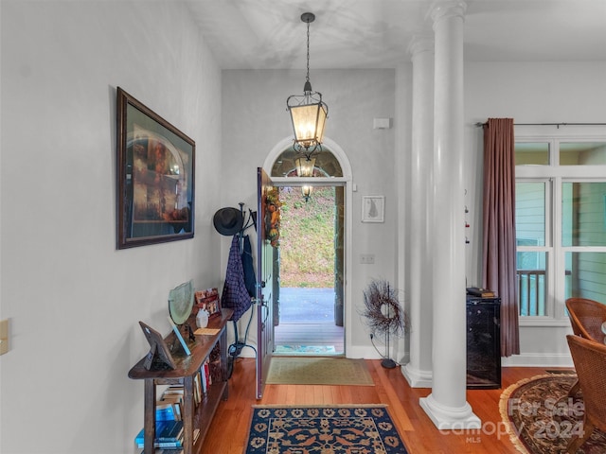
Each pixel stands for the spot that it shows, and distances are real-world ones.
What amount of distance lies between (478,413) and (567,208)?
2553mm

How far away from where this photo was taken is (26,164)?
42.8 inches

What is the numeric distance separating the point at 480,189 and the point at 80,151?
3670mm

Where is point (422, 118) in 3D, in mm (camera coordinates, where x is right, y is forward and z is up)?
(1196, 3076, 1082)

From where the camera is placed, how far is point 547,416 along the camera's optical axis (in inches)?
98.4

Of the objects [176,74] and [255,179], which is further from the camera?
[255,179]

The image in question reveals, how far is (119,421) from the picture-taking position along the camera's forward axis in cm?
165

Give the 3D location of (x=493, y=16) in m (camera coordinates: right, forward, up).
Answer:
(1.68, 2.71, 1.85)

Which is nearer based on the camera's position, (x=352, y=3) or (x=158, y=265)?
(x=158, y=265)

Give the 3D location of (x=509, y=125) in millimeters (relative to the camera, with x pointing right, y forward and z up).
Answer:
(2242, 3340, 1103)

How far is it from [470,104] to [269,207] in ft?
8.44

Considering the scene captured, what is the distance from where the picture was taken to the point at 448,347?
8.09 feet

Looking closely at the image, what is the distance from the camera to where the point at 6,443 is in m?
1.02

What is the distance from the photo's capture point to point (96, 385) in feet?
4.75

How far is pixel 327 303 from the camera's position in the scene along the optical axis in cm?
567

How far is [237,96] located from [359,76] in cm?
147

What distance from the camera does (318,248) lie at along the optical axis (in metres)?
5.90

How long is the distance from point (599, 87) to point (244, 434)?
199 inches

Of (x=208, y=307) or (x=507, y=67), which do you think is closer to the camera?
(x=208, y=307)

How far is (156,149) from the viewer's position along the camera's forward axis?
2.00m

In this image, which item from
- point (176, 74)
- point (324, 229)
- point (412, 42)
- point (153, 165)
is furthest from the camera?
point (324, 229)

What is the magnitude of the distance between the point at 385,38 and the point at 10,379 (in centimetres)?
357

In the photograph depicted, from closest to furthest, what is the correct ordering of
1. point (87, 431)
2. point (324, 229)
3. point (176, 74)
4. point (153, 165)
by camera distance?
point (87, 431)
point (153, 165)
point (176, 74)
point (324, 229)
